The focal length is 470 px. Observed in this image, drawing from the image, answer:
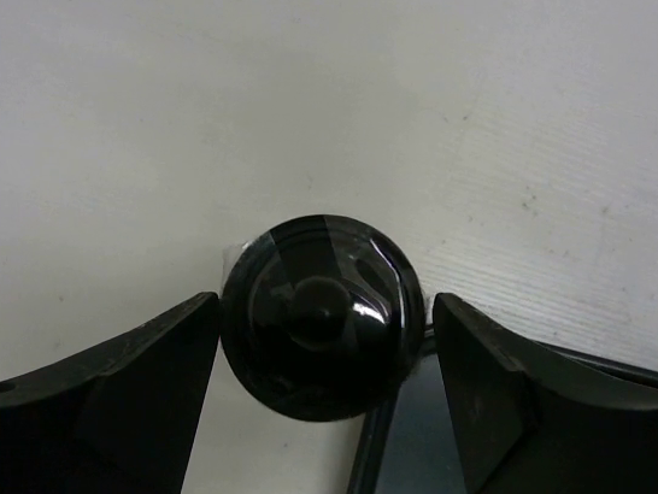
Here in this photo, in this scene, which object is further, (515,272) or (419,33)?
(419,33)

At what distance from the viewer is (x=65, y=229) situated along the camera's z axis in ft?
0.834

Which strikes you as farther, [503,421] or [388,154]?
[388,154]

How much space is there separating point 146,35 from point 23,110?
0.080 m

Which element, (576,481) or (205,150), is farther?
(205,150)

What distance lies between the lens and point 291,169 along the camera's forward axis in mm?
258

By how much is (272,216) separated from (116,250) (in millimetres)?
85

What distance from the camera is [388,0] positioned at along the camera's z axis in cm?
27.4

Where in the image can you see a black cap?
(324, 272)

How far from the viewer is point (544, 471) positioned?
0.230 ft

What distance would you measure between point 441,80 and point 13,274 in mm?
257

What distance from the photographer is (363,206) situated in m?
0.255

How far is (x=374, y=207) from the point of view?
0.255 m

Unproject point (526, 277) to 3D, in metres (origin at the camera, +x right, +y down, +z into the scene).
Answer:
(0.106, 0.016, 0.249)

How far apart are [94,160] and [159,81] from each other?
5.7cm

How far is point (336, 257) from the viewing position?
0.447 feet

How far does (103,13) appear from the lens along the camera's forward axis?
0.273 metres

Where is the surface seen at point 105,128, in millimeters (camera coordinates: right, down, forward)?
(-124, -66, 263)
